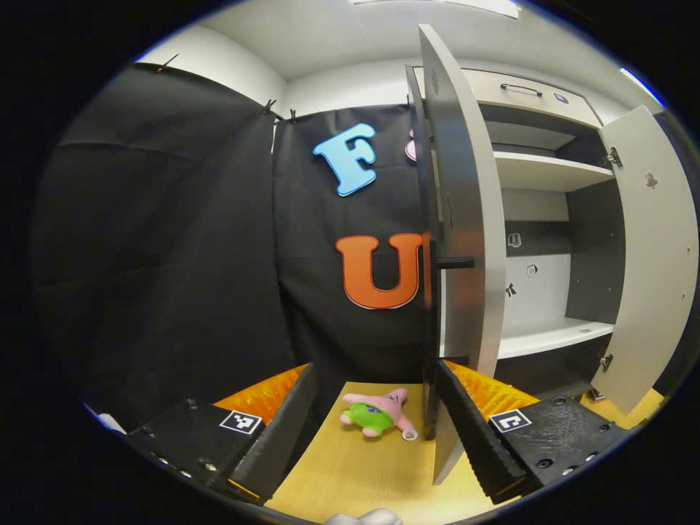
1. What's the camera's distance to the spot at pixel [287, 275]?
85.2 cm.
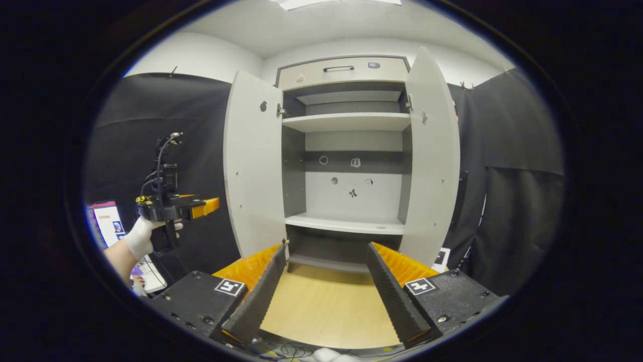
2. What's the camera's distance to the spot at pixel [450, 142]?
18.7 cm.
